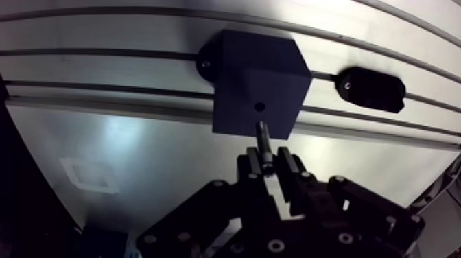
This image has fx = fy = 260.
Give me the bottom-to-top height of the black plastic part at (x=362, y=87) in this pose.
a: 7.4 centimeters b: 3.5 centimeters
b
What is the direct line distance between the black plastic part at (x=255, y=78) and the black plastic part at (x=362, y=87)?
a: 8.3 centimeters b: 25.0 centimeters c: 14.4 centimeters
c
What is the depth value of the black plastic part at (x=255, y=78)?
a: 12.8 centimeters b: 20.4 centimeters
b
